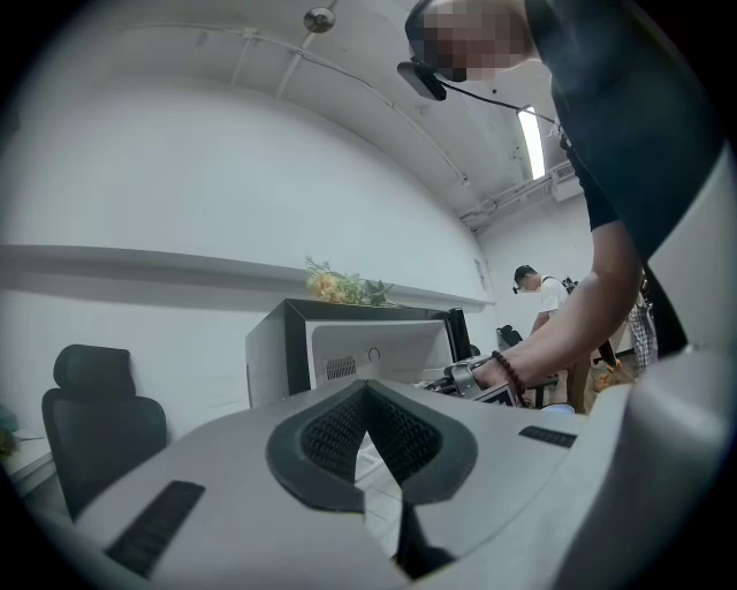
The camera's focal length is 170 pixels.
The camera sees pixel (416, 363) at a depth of 0.47 m.
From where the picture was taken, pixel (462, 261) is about 2.10 m away.
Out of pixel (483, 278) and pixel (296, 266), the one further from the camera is pixel (483, 278).
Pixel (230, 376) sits 0.51 m from the camera.
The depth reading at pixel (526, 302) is 2.43 m.
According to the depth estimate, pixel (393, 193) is 1.44 m from the camera.
